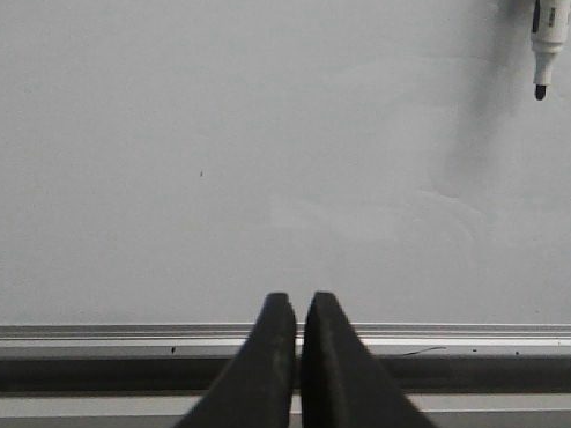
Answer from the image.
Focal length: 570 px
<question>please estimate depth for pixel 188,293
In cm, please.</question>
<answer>30.7 centimeters</answer>
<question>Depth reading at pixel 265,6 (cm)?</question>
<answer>25.0 centimeters</answer>
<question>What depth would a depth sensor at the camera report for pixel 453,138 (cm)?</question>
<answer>27.7 centimeters</answer>
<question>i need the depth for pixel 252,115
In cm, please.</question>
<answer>26.9 centimeters</answer>
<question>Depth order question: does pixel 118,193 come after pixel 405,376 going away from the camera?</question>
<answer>no</answer>
